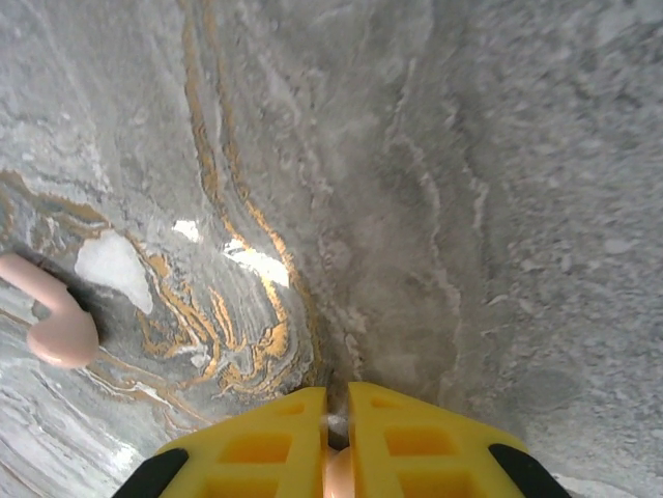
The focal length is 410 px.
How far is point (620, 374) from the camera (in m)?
0.076
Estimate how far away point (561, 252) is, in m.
0.069
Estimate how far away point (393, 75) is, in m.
0.065
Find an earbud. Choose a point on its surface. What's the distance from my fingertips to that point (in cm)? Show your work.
Where the fingertips would meet: pixel (337, 402), depth ≈ 9.4 cm
Earbud: pixel (63, 339), depth ≈ 9.4 cm
Forward = object depth − fingertip depth = 9.4 − 9.4 = 0.0 cm
Right of the fingertips ≈ -6.4 cm
Down from the fingertips ≈ -1.4 cm
Distance = √(forward² + right² + down²) = √(0.0² + (-6.4)² + (-1.4)²) = 6.6 cm
